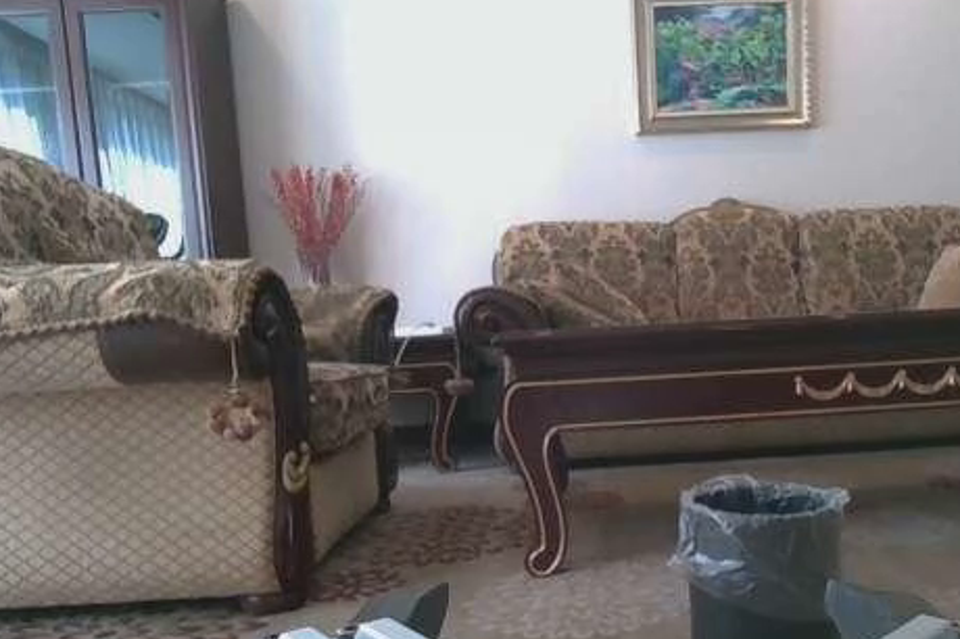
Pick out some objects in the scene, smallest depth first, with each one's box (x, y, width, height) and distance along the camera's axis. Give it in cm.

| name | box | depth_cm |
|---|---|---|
| wooden side table | [390, 328, 84, 142] | 291.3 |
| beige throw pillow | [509, 274, 140, 54] | 294.1 |
| red dried flower | [269, 165, 96, 119] | 352.7 |

